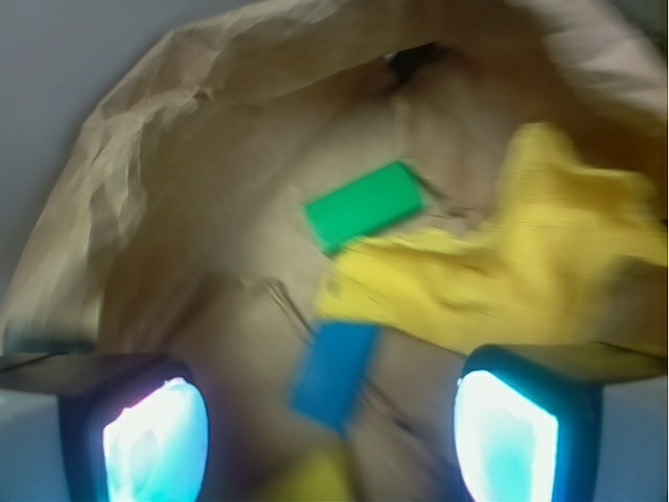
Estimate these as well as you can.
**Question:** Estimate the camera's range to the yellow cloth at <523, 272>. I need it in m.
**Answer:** Around 0.169 metres.

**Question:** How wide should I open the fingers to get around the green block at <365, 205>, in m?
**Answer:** roughly 0.031 metres

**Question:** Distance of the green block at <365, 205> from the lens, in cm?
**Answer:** Estimated at 18.1 centimetres.

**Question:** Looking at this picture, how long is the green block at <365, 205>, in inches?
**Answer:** 2.6 inches, roughly.

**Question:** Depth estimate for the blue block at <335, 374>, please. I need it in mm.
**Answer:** The depth is 159 millimetres.

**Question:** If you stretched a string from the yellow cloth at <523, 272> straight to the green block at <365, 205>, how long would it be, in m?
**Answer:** That's roughly 0.086 metres.

